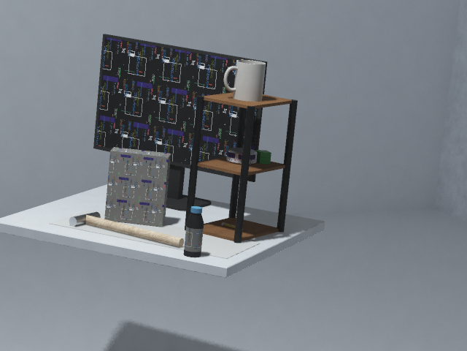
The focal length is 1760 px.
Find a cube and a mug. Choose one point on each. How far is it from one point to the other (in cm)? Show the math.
Cube: at (263, 156), depth ≈ 499.9 cm
Mug: at (247, 80), depth ≈ 487.7 cm
Offset across the image ≈ 21.4 cm
Depth offset = 499.9 − 487.7 = 12.2 cm
Distance = √(offset across the image² + depth offset²) = √(21.4² + 12.2²) = 24.6 cm
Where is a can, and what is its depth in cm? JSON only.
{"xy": [237, 156], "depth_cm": 495.2}
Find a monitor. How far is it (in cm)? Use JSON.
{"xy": [166, 106], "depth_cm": 528.8}
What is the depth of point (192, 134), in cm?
525.3
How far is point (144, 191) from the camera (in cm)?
495.4
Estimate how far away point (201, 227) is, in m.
4.655
